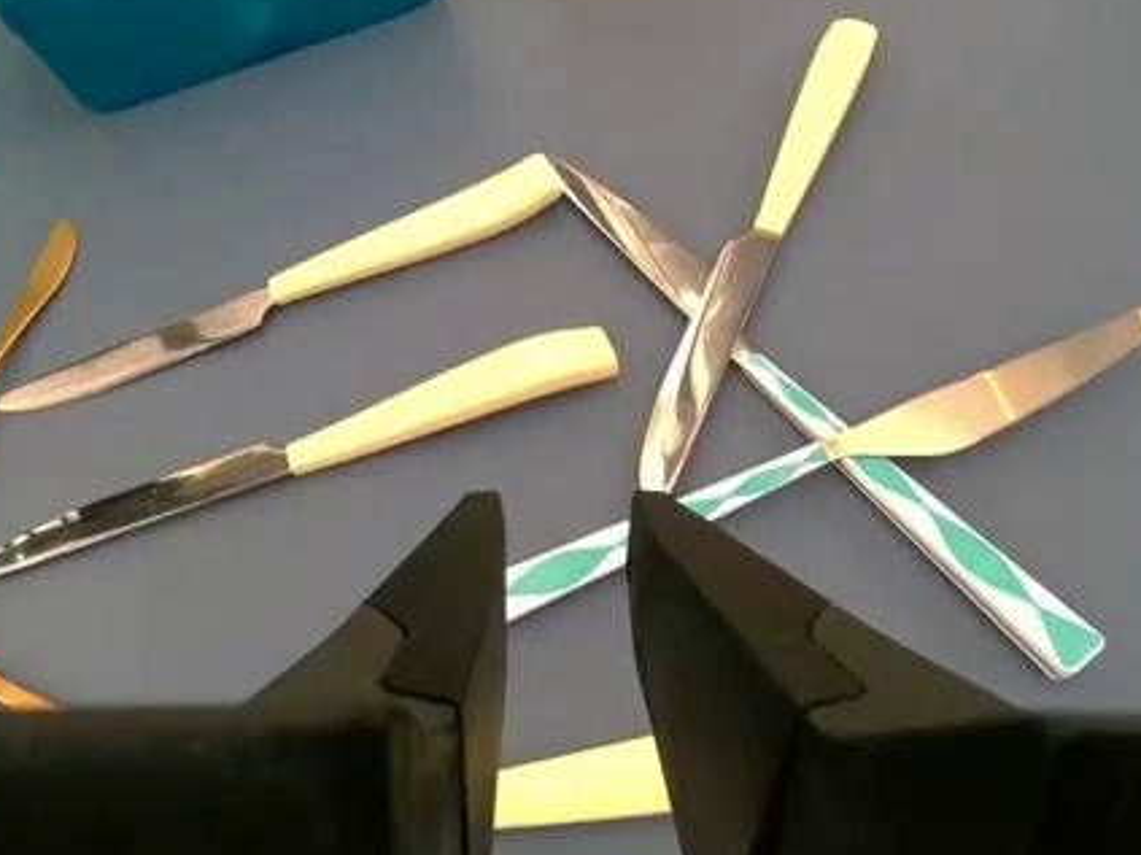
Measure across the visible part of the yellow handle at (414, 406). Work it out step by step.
Real size: about 10.8 cm
Endpoints: (287, 447), (609, 345)
Size in the image = sqrt((609 - 287)^2 + (447 - 345)^2) = 338 px
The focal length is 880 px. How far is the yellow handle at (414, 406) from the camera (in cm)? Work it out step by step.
Depth = focal length * real size / size in the image = 880 * 10.8 / 338 = 28.1 cm
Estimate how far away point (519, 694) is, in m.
0.24
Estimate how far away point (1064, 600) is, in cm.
23.5
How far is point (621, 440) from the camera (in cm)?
27.4
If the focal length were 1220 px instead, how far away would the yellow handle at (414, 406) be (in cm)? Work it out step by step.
Depth = focal length * real size / size in the image = 1220 * 10.8 / 338 = 39.0 cm
